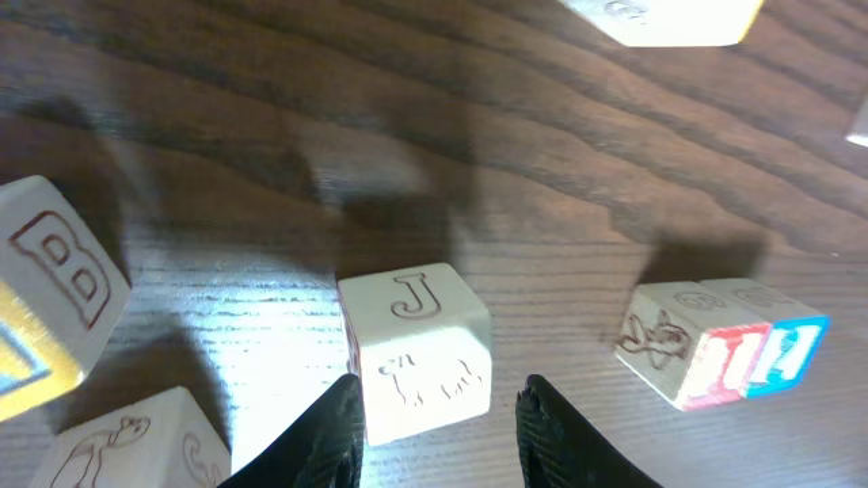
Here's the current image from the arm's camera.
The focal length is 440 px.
**distance left right from fingers to the dog cube at (x=800, y=323)? Roughly is fine.**
right 12 cm

